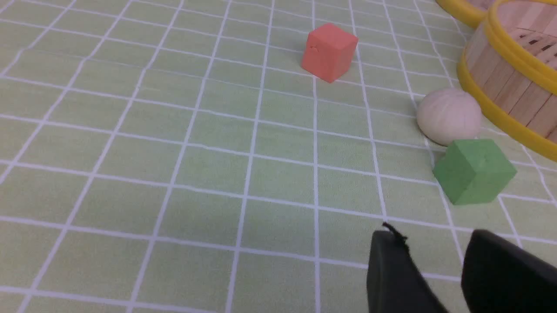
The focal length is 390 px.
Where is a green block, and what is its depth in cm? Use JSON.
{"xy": [474, 171], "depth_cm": 26.5}
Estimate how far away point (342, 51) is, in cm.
34.9
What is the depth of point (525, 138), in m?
0.354
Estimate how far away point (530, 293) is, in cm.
8.7
